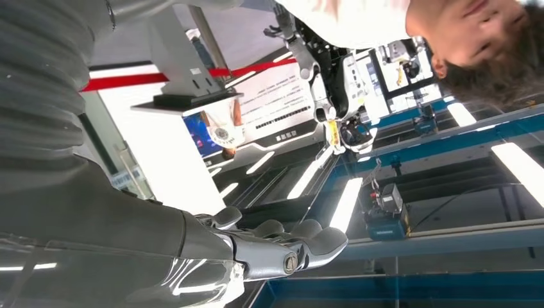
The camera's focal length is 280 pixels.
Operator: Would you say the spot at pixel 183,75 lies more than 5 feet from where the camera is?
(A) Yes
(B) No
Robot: B
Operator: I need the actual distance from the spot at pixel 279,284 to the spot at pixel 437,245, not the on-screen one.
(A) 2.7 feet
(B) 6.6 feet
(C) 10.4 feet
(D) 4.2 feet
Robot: D
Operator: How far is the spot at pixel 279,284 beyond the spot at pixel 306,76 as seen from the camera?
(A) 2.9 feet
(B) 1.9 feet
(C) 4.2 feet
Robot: B
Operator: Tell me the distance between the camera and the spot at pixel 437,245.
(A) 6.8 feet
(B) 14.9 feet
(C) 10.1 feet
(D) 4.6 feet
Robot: A
